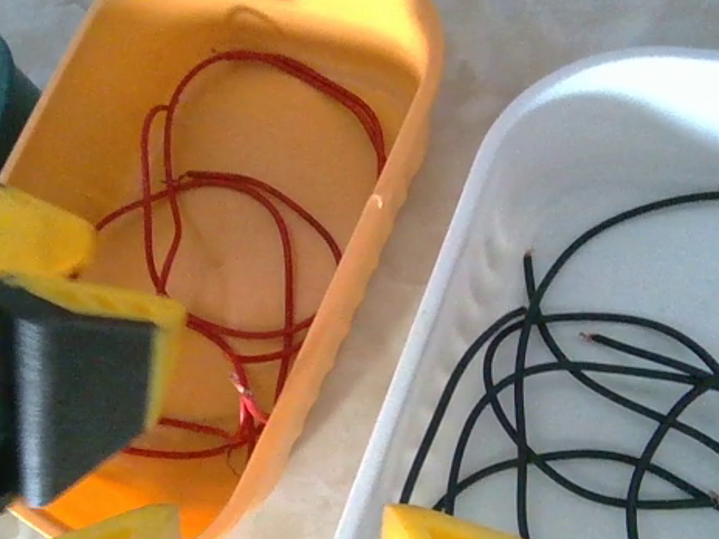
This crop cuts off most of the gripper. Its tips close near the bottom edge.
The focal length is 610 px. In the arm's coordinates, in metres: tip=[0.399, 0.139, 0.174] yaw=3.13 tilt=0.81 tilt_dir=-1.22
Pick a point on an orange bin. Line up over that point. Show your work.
Orange bin: pixel (344, 13)
Where the gripper would land: (418, 507)
Gap right in the picture ≈ -0.011 m
Gap up in the picture ≈ 0.203 m
Picture right, in the arm's axes = (cos(yaw), sin(yaw)) = (cos(3.13), sin(3.13)) = (-1.000, 0.012)
Picture up, in the arm's axes = (-sin(yaw), cos(yaw)) = (-0.012, -1.000)
Move = gap right × picture right + gap up × picture up = -0.011 × (-1.000, 0.012) + 0.203 × (-0.012, -1.000) = (0.009, -0.203) m
Goal = tip + move = (0.399, 0.139) + (0.009, -0.203) = (0.408, -0.064) m
Length of the move = √(0.009² + (-0.203)²) = 0.203 m
Lined up before moving (within 0.02 m)? 0.203 ≥ 0.02, so no
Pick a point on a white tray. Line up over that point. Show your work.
White tray: pixel (626, 129)
Where the gripper would land: (418, 507)
Gap right in the picture ≈ 0.087 m
Gap up in the picture ≈ 0.129 m
Picture right, in the arm's axes = (cos(yaw), sin(yaw)) = (cos(3.13), sin(3.13)) = (-1.000, 0.012)
Picture up, in the arm's axes = (-sin(yaw), cos(yaw)) = (-0.012, -1.000)
Move = gap right × picture right + gap up × picture up = 0.087 × (-1.000, 0.012) + 0.129 × (-0.012, -1.000) = (-0.089, -0.128) m
Goal = tip + move = (0.399, 0.139) + (-0.089, -0.128) = (0.310, 0.011) m
Length of the move = √((-0.089)² + (-0.128)²) = 0.156 m
Lined up before moving (within 0.02 m)? 0.156 ≥ 0.02, so no
